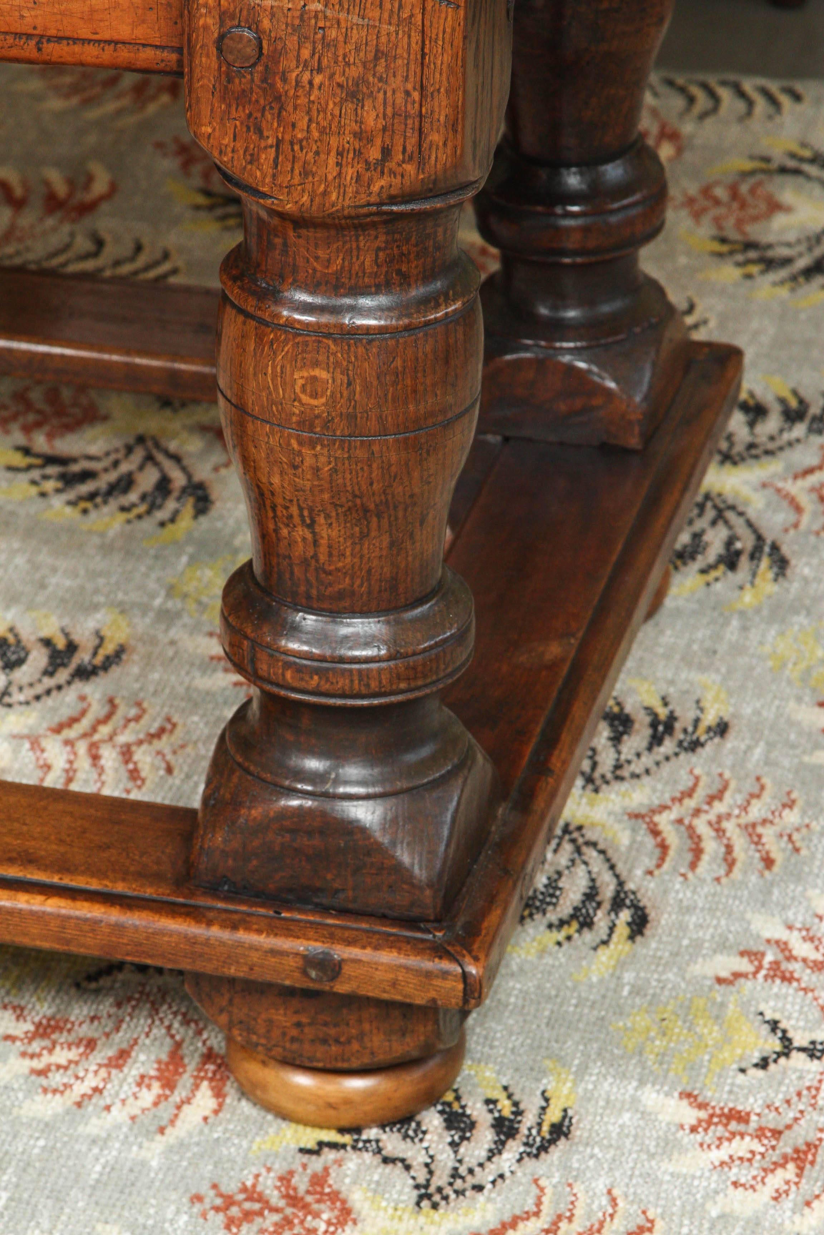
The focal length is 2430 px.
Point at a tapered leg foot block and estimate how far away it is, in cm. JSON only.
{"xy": [348, 834], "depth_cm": 85.0}
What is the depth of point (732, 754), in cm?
108.4
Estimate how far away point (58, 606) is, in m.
1.163
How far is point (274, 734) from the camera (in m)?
0.857
